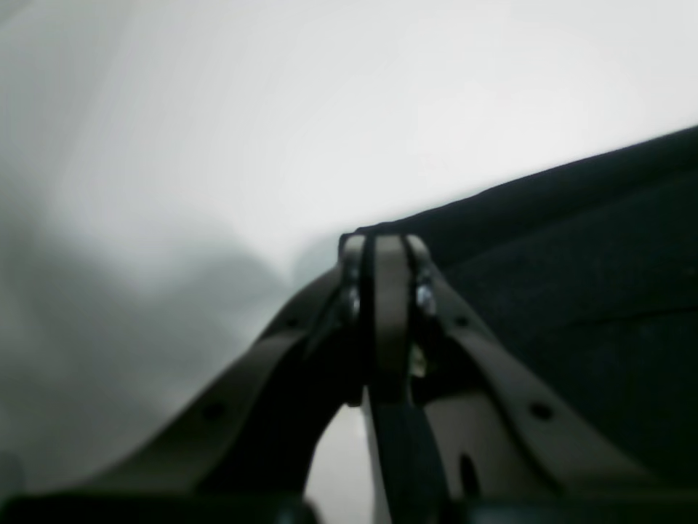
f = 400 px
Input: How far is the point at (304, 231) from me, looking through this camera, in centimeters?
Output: 23.3 cm
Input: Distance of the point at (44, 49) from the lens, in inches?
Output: 11.6 in
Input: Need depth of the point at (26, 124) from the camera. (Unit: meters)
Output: 0.293 m
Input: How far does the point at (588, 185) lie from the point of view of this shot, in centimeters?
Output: 18.5 cm
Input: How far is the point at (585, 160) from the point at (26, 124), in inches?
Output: 14.2 in
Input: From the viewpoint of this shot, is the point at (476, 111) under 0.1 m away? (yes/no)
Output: no
